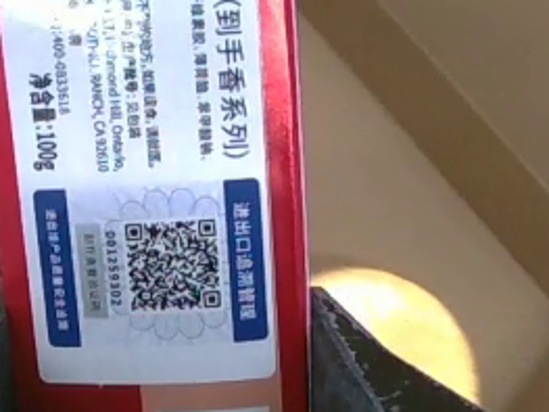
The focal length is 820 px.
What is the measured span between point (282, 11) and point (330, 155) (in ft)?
1.07

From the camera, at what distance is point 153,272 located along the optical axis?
11.6 centimetres

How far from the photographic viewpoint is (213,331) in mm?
119

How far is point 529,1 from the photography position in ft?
1.20

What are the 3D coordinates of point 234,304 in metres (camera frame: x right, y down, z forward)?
(-0.006, 0.014, 0.118)

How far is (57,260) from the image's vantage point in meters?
0.12

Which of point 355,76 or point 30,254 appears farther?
point 355,76

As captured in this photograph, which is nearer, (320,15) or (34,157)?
(34,157)

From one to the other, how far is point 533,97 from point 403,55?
0.226 ft

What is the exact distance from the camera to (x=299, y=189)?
0.12 metres

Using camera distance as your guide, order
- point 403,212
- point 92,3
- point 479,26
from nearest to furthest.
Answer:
1. point 92,3
2. point 479,26
3. point 403,212

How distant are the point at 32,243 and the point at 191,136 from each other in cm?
2.8

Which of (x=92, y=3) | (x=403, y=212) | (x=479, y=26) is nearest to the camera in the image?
(x=92, y=3)

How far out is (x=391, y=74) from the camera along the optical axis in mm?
431

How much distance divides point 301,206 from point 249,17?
28mm

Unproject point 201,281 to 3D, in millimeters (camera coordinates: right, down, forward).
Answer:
(-11, 11, 117)

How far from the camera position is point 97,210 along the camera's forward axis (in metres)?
0.11

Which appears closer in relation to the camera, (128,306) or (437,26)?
(128,306)

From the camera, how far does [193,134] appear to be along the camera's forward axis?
112 millimetres

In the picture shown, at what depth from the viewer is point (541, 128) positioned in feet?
1.27

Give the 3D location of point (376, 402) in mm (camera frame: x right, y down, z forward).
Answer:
(11, 21, 91)
